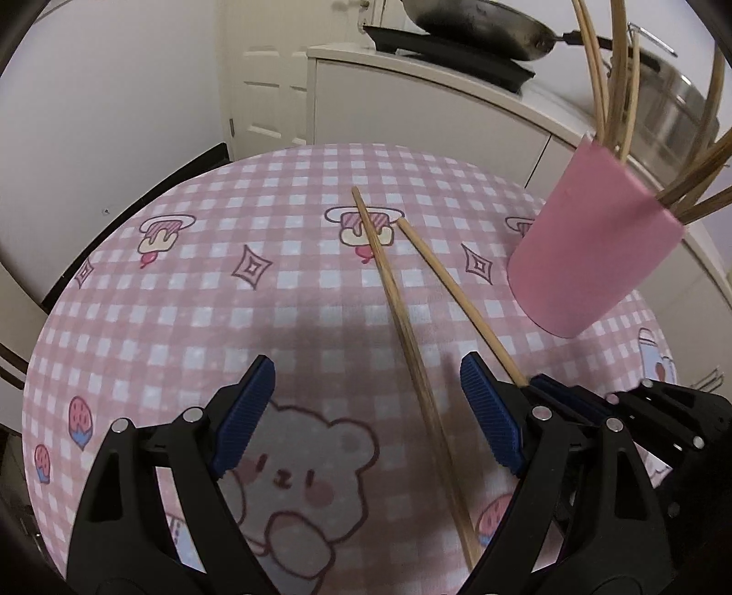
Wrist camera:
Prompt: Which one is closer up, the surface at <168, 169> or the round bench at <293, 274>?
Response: the round bench at <293, 274>

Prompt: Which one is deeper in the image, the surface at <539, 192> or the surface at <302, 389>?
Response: the surface at <539, 192>

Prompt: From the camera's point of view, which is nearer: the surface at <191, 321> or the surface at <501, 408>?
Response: the surface at <501, 408>

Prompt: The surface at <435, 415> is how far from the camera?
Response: 12.0 cm

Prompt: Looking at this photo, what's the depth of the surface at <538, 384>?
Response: 12.1 cm

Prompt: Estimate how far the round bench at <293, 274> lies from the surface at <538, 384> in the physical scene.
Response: 14.8 cm

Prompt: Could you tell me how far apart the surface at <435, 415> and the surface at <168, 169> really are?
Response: 160.7 cm

